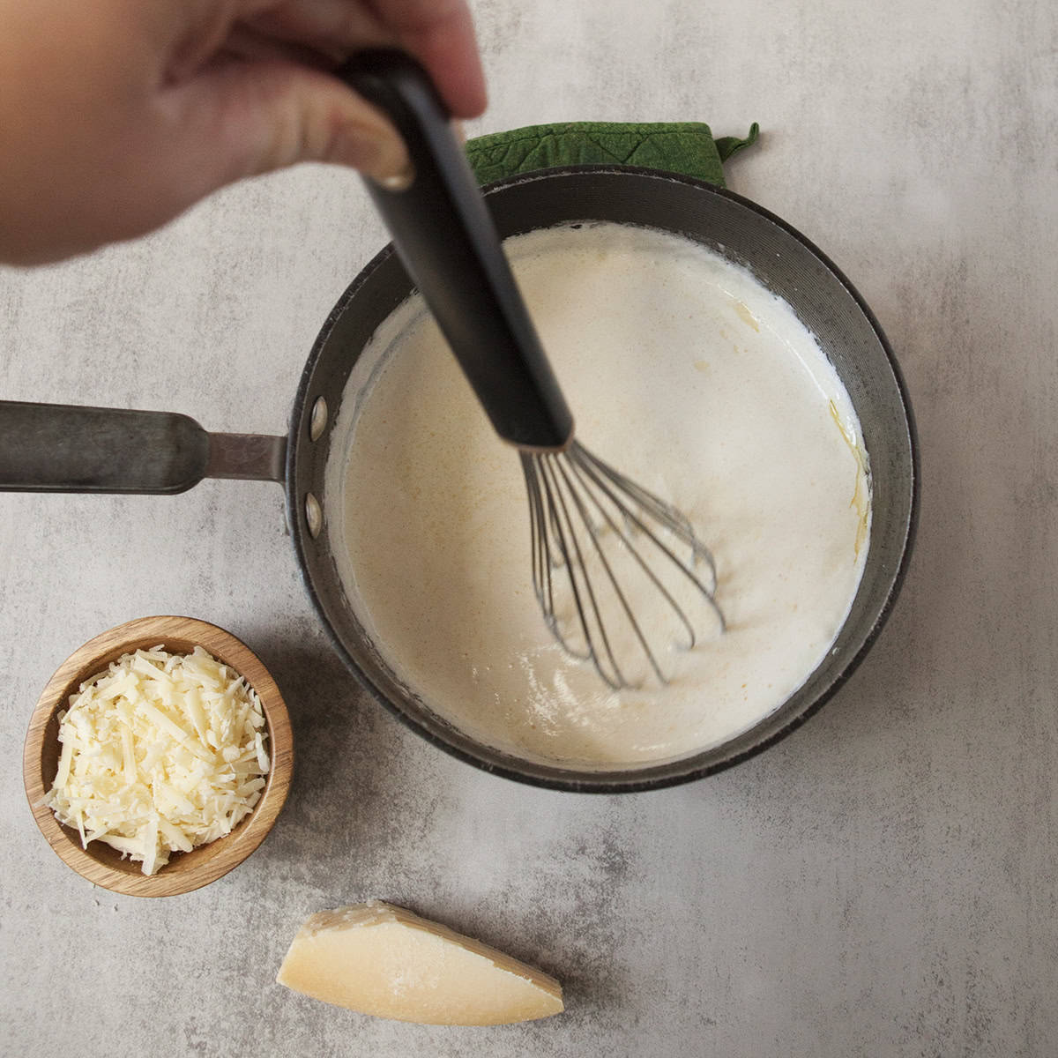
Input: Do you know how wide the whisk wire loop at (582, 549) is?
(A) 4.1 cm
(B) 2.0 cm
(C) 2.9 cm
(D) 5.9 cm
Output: (D)
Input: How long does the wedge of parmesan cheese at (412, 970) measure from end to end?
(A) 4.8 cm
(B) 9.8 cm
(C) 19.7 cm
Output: (B)
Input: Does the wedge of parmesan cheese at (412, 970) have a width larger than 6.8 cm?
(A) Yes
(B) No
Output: (B)
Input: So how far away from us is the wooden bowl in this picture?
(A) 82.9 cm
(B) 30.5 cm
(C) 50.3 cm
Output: (C)
